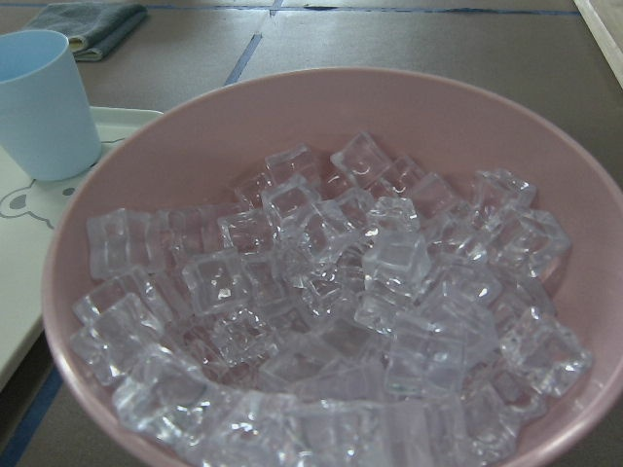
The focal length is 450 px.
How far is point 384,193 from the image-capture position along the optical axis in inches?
9.24

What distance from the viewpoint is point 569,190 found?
185 millimetres

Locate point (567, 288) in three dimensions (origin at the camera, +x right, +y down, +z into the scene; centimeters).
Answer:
(9.8, 2.0, 17.4)

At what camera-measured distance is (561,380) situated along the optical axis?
0.14m

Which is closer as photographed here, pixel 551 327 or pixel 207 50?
pixel 551 327

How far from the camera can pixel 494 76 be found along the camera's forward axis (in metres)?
0.40

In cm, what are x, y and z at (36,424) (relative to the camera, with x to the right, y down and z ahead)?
(-13.0, 8.9, 21.3)

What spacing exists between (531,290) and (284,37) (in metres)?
0.40

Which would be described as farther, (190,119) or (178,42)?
(178,42)

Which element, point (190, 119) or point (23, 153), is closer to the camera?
point (190, 119)

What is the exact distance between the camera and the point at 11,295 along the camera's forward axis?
26.5cm

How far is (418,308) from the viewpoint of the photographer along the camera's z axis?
7.01 inches

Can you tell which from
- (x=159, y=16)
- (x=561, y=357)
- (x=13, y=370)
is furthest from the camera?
(x=159, y=16)

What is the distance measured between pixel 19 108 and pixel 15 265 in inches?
3.95

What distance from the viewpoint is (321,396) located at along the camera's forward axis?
147 mm

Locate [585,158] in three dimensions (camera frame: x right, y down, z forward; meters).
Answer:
(0.109, -0.031, 0.180)

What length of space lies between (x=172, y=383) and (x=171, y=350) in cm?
3.0

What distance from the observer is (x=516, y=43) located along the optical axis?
44.3cm

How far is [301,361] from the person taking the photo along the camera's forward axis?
0.601 ft

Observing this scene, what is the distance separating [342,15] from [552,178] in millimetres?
400

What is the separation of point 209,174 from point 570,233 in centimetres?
16.6

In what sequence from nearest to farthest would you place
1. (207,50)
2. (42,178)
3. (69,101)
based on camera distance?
(69,101) → (42,178) → (207,50)

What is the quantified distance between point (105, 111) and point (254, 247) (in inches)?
9.87
